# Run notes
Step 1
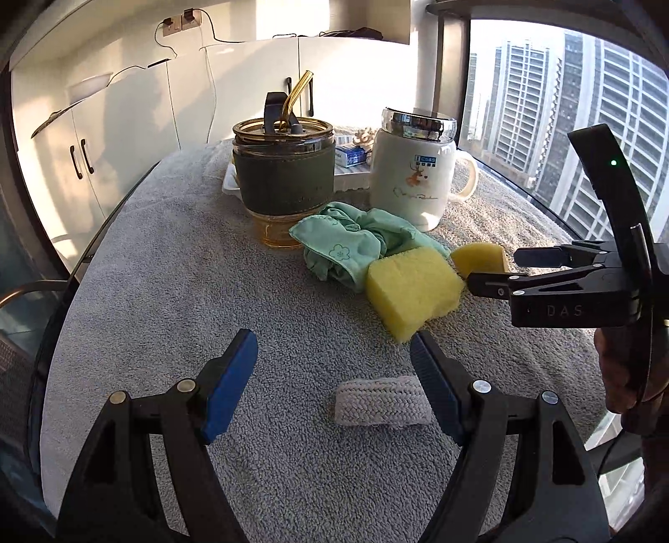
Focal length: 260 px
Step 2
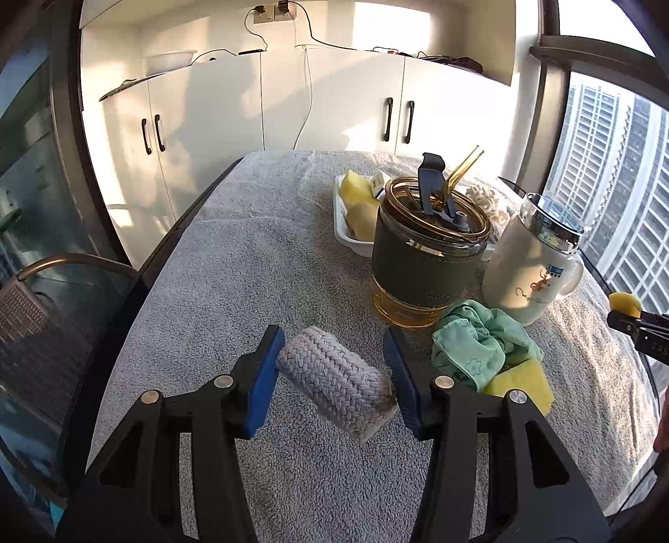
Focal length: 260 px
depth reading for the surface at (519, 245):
19.1cm
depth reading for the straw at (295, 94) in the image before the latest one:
18.2cm
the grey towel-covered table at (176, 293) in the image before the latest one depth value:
19.7cm
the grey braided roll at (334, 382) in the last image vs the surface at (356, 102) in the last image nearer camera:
the grey braided roll at (334, 382) in the last image
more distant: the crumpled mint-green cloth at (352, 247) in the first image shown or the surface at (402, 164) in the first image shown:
the surface at (402, 164) in the first image shown
